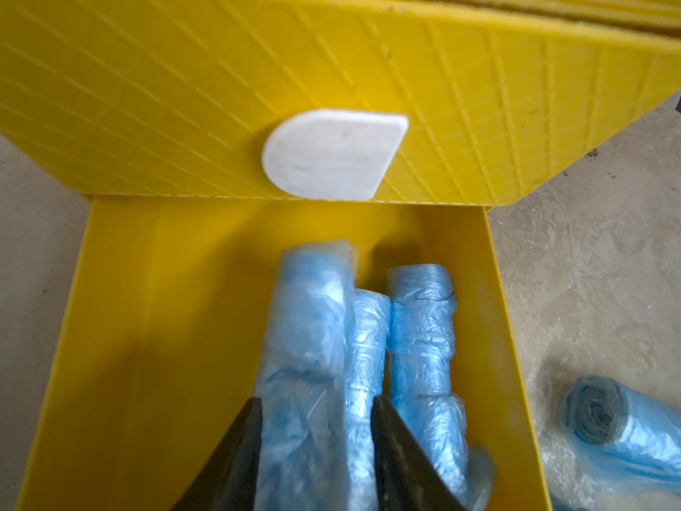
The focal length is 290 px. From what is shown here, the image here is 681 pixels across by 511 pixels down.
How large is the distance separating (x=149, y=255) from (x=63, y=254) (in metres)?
0.06

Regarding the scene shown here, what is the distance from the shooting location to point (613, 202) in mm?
267

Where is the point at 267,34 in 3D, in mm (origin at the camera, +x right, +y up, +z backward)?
(-15, 43, -57)

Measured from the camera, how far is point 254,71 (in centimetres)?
6.4

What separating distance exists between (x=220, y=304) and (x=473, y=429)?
150mm

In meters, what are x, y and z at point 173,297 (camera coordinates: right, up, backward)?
(-0.098, -0.023, -0.161)

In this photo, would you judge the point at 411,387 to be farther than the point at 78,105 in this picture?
Yes

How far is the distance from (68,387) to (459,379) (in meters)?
0.18

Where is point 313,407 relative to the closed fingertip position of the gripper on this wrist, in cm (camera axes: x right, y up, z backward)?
(-0.2, 0.0, -0.3)

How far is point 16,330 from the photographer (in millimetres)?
145

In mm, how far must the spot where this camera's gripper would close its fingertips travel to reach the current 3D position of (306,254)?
56

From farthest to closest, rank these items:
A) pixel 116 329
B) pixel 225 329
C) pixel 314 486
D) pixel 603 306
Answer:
pixel 603 306, pixel 225 329, pixel 116 329, pixel 314 486

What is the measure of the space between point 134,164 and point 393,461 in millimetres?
110

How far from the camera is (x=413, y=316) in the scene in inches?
6.08

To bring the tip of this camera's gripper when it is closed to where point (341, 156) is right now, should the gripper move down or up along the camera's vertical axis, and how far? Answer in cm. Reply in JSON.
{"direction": "up", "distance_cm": 7.5}

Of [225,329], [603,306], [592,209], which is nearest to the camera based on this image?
[225,329]

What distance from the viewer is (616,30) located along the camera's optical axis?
0.07m

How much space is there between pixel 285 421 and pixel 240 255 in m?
0.11

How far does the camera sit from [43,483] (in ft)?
0.29

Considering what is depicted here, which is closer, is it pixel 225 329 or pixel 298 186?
pixel 298 186

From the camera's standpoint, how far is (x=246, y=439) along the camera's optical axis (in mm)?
74

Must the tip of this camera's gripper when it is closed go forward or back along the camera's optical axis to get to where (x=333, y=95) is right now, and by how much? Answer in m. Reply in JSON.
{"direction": "back", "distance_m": 0.024}

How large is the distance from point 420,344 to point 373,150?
10.5cm

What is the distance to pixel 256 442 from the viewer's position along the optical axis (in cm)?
8.2

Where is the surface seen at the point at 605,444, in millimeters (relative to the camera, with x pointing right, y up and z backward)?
(143, -96, -167)

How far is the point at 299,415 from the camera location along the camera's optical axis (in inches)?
3.81

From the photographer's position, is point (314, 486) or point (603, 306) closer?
point (314, 486)
